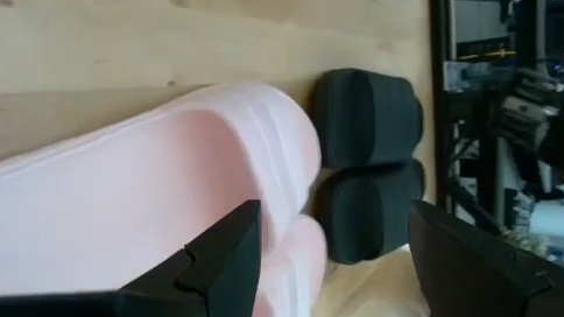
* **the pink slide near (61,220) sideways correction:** left by 10.9 centimetres
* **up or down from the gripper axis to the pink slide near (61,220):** down
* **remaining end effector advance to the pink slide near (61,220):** 3.7 centimetres
